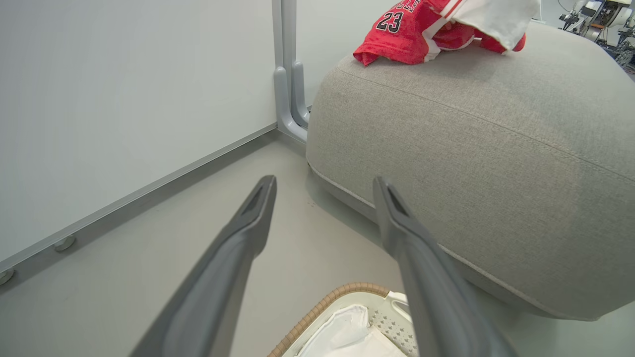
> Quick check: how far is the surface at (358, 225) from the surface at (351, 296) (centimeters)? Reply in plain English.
About 21.0 cm.
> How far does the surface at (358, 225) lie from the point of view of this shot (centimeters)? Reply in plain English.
Looks like 51.3 cm.
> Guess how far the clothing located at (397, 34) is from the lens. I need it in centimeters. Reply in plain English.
37.9 cm, roughly.
